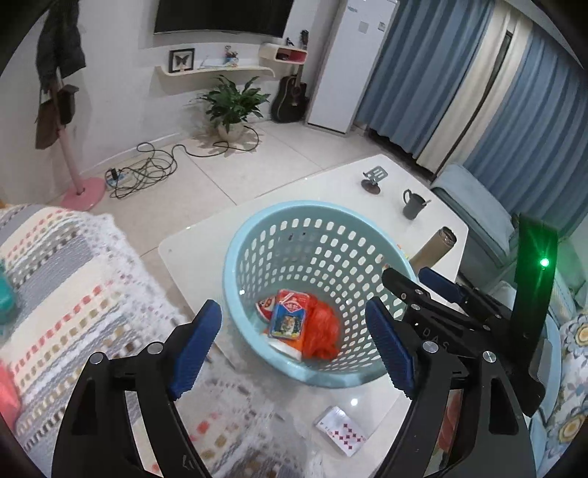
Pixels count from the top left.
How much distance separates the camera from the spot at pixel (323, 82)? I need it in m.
1.758 m or so.

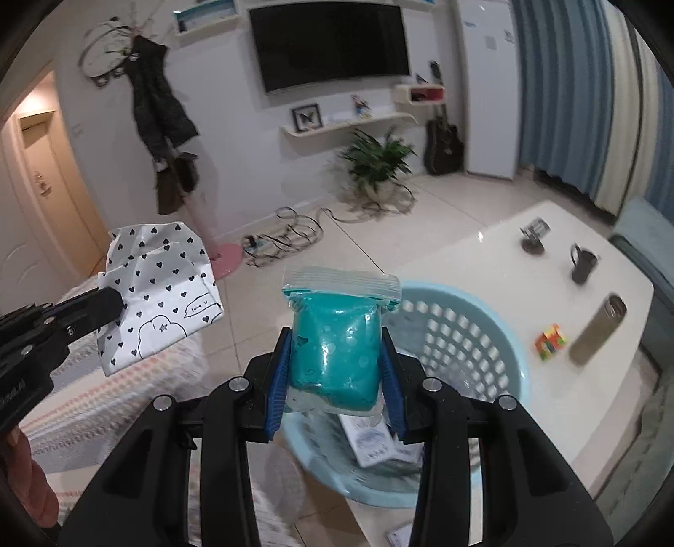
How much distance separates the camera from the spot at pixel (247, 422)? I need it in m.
0.064 m or so.

